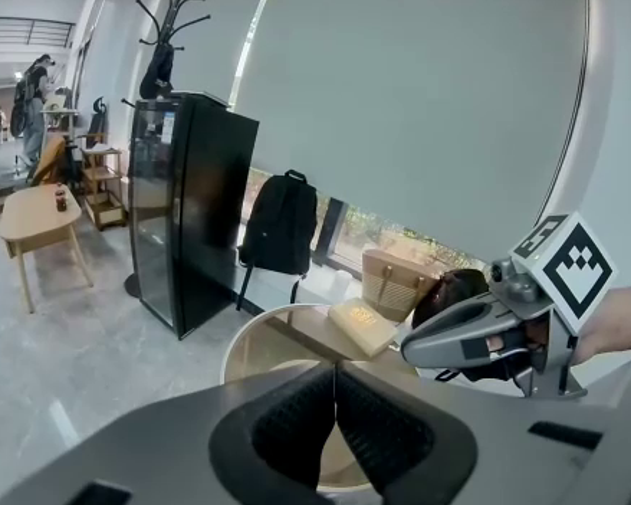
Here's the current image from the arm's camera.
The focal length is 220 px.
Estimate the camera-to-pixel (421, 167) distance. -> ~89.1 cm
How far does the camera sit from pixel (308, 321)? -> ~82.7 cm
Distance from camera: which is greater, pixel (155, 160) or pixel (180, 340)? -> pixel (180, 340)
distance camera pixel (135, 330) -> ~97.0 cm
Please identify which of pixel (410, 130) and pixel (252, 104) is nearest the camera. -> pixel (410, 130)
